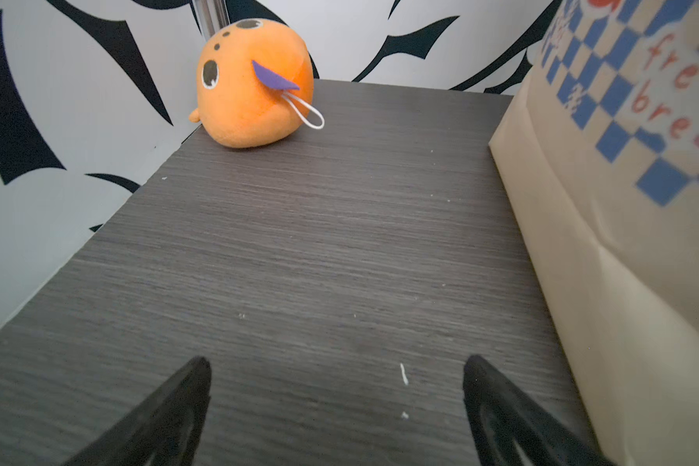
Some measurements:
hand lined up w/ the orange plush toy seen at (x=253, y=85) to within 5cm?
a) No
b) Yes
=> a) No
How far forward along the gripper's axis does the orange plush toy seen at (x=253, y=85) sit relative to the gripper's fingertips?
a) 18cm
b) 39cm
c) 57cm
d) 26cm
=> a) 18cm
